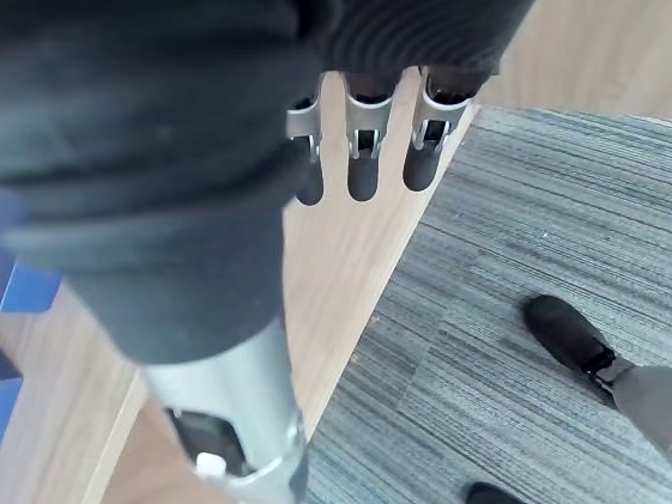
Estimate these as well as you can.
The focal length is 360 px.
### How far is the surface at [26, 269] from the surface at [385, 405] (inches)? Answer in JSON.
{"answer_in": 22.0}

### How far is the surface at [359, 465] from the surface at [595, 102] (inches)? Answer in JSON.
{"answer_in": 26.7}

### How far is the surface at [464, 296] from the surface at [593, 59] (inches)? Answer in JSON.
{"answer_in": 13.8}

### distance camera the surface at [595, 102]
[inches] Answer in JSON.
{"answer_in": 20.3}

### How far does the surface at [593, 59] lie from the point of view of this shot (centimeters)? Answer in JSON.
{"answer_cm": 44.0}

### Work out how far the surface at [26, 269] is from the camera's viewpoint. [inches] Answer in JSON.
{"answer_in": 10.7}

